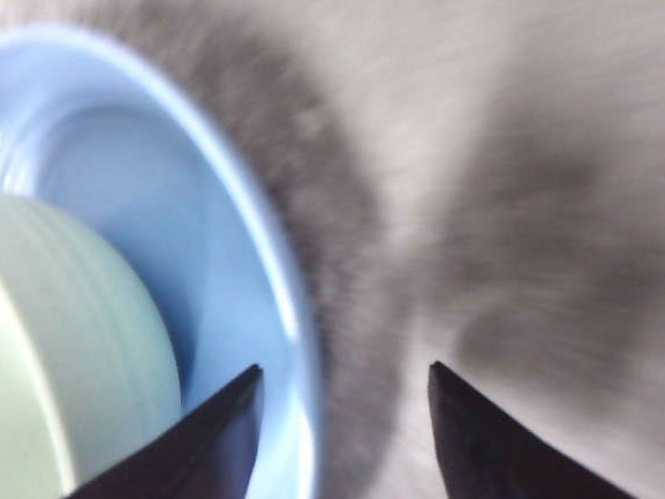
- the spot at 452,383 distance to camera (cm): 10.7
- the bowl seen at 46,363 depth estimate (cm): 11.6
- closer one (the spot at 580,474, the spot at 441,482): spot at 580,474
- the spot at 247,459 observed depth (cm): 10.7
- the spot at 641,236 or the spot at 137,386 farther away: spot at 137,386
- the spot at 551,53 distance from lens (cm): 10.2
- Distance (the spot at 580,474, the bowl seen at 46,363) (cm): 10.7
